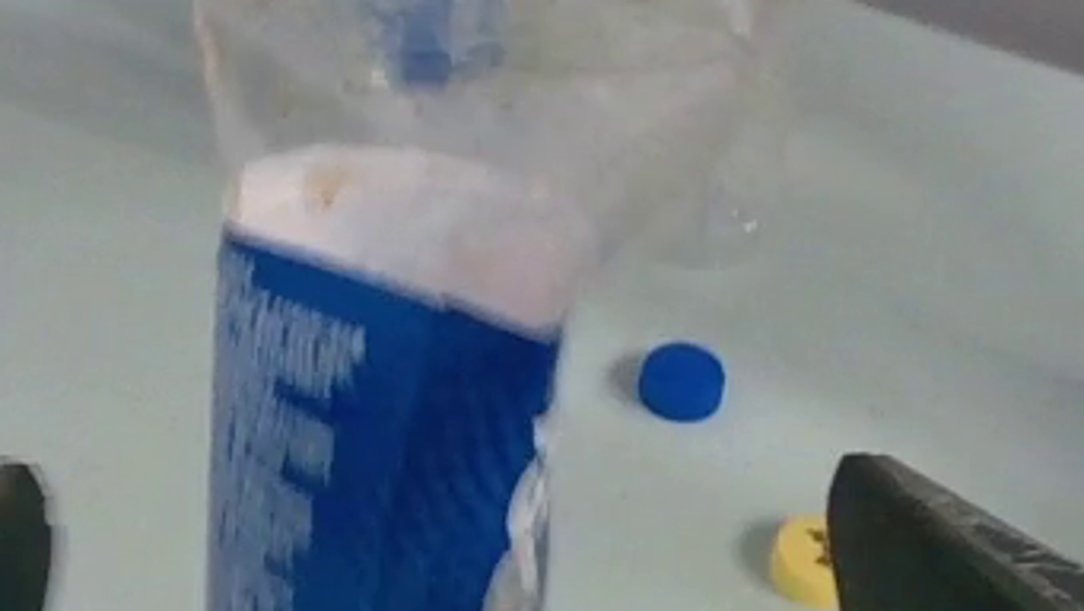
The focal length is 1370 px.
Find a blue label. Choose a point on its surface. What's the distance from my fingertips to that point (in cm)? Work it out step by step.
Where the fingertips would meet: at (435, 487), depth ≈ 14.9 cm
Blue label: at (376, 558), depth ≈ 14.9 cm
Forward = object depth - fingertip depth = 14.9 - 14.9 = 0.0 cm
Right of the fingertips ≈ -0.6 cm
Down from the fingertips ≈ 0.8 cm
Distance = √(forward² + right² + down²) = √(0.0² + (-0.6)² + 0.8²) = 1.0 cm
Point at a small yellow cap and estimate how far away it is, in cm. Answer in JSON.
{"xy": [799, 561], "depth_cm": 42.7}
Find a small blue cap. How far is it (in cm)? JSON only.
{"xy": [678, 377], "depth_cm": 48.7}
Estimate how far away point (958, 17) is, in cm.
76.6
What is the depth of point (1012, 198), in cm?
58.7
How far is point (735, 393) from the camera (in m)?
0.494
